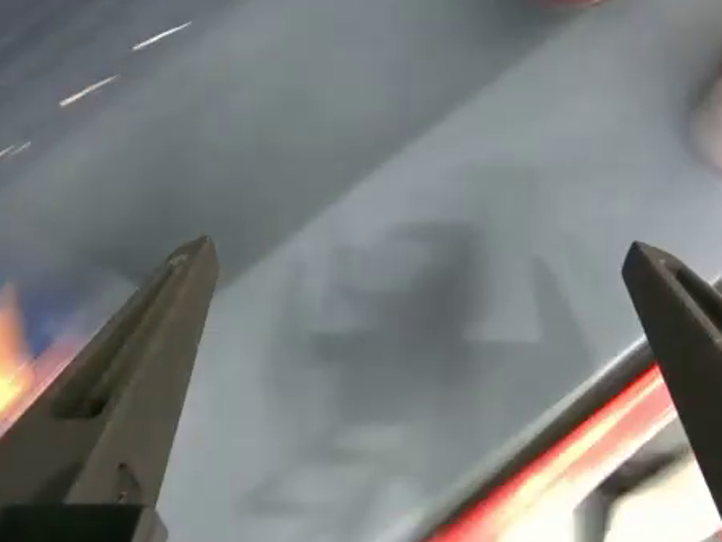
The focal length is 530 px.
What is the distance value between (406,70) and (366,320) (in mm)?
132

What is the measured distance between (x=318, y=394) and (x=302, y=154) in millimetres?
120

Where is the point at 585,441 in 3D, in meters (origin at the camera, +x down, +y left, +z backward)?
(0.064, -0.084, -0.192)

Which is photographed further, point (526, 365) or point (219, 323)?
point (219, 323)

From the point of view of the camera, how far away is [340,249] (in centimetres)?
24.3

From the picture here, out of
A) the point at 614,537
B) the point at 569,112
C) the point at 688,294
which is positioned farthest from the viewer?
the point at 569,112

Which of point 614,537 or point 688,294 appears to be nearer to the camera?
point 688,294

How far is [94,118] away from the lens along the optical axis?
317 millimetres

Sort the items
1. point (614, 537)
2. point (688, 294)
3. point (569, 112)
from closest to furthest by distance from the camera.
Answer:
point (688, 294) → point (614, 537) → point (569, 112)

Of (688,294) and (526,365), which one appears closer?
(688,294)

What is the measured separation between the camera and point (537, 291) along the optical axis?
213 mm

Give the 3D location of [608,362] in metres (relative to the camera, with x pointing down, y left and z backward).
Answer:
(0.035, -0.094, -0.196)

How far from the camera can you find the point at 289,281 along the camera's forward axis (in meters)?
0.245

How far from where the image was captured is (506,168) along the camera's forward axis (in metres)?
0.236

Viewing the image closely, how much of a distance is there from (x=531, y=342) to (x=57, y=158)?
28.2 cm

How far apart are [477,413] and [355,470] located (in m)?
0.053

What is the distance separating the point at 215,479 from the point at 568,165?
20.2cm

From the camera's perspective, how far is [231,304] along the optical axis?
0.249 m

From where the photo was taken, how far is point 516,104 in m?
0.246

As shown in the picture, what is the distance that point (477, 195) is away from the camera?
0.235 m

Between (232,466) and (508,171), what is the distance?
0.174 metres

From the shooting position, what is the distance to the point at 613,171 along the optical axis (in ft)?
0.729

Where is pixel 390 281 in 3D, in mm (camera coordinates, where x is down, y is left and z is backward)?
(5, -13, -231)
